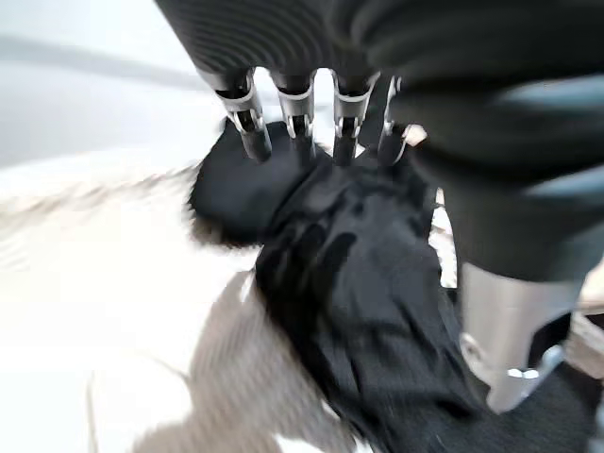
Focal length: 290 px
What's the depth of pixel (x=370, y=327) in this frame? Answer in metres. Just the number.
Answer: 0.205
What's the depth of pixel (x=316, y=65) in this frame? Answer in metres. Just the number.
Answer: 0.076
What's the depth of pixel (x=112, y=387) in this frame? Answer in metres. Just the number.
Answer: 0.184
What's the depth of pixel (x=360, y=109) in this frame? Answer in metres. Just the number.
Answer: 0.141
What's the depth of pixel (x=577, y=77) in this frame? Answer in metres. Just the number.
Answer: 0.045
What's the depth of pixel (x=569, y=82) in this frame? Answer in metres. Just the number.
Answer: 0.045
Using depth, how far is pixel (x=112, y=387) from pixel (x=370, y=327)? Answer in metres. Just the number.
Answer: 0.169
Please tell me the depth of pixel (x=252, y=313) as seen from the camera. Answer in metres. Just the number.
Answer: 0.228
